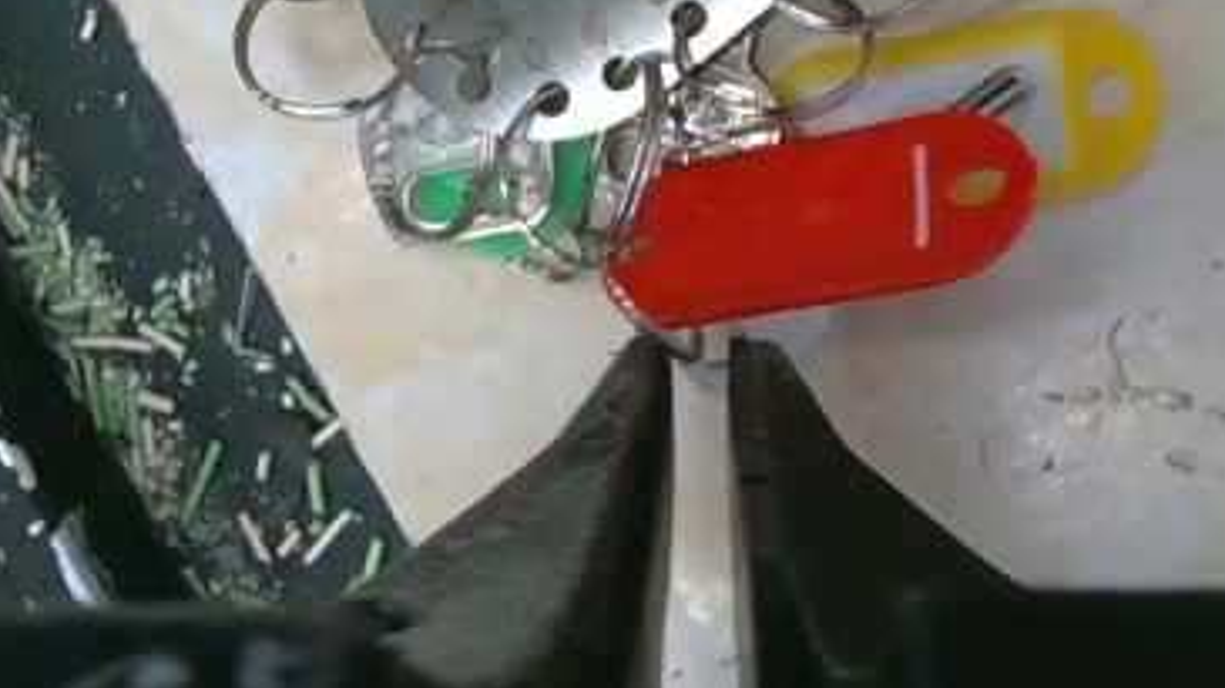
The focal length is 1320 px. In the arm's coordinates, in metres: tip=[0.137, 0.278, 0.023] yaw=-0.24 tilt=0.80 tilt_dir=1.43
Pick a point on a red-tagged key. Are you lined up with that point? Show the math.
Red-tagged key: pixel (901, 206)
Going straight down, the gripper lands at: (720, 338)
Offset right in the picture: about 0.021 m
Offset up in the picture: about 0.020 m
Picture right, in the arm's axes = (cos(yaw), sin(yaw)) = (cos(-0.24), sin(-0.24)) = (0.971, -0.238)
Picture up, in the arm's axes = (-sin(yaw), cos(yaw)) = (0.238, 0.971)
Move = offset right * picture right + offset up * picture up = 0.021 * (0.971, -0.238) + 0.020 * (0.238, 0.971) = (0.025, 0.014) m
Goal = tip + move = (0.137, 0.278) + (0.025, 0.014) = (0.162, 0.292) m
Length of the move = sqrt(0.025^2 + 0.014^2) = 0.029 m
Lined up (within 0.02 m)? 0.029 >= 0.02, so no
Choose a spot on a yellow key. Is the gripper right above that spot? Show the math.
Yellow key: pixel (1089, 119)
Going straight down, the gripper lands at: (720, 338)
Offset right in the picture: about 0.044 m
Offset up in the picture: about 0.028 m
Picture right, in the arm's axes = (cos(yaw), sin(yaw)) = (cos(-0.24), sin(-0.24)) = (0.971, -0.238)
Picture up, in the arm's axes = (-sin(yaw), cos(yaw)) = (0.238, 0.971)
Move = offset right * picture right + offset up * picture up = 0.044 * (0.971, -0.238) + 0.028 * (0.238, 0.971) = (0.049, 0.017) m
Goal = tip + move = (0.137, 0.278) + (0.049, 0.017) = (0.186, 0.295) m
Length of the move = sqrt(0.049^2 + 0.017^2) = 0.052 m
Lined up (within 0.02 m)? 0.052 >= 0.02, so no
